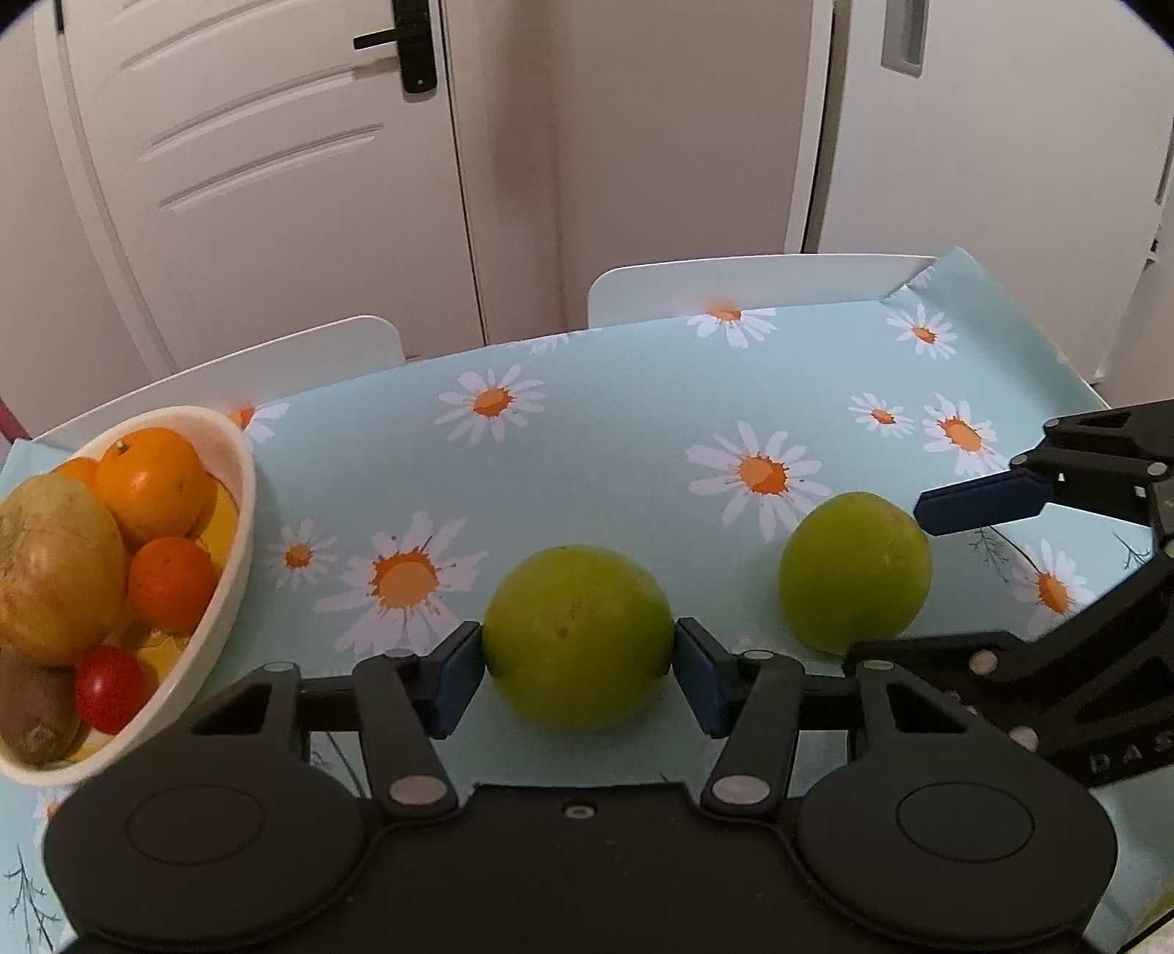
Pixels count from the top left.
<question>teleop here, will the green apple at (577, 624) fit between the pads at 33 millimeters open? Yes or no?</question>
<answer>no</answer>
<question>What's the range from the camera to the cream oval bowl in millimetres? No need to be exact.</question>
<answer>214</answer>
